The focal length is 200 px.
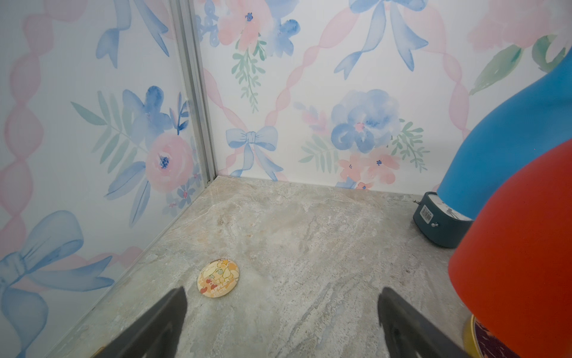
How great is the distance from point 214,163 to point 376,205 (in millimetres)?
433

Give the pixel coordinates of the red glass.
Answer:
(520, 263)

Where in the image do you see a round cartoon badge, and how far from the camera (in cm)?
(218, 278), 28.3 cm

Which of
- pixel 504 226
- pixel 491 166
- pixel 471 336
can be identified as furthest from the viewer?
pixel 471 336

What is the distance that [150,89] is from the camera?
1.227 ft

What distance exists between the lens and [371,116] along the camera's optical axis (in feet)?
1.505

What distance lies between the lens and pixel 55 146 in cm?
24.1

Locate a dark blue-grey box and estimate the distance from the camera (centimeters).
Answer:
[439, 223], 33.3 centimeters

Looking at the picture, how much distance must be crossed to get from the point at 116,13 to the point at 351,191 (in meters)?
0.527

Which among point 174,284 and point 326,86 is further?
point 326,86

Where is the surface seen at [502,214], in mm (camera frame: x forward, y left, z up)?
(103, -114, -15)

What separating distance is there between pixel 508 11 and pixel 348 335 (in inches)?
22.03

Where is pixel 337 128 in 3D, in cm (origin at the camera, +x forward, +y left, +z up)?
(48.3, -13.6, 12.5)

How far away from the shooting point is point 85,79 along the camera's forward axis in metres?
0.268

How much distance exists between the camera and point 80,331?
233 mm

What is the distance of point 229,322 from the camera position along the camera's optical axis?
0.242m

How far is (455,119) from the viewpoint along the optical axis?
432mm

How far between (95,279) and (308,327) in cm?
32.2

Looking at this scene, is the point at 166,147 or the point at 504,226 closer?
the point at 504,226

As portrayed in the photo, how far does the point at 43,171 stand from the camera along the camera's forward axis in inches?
9.12
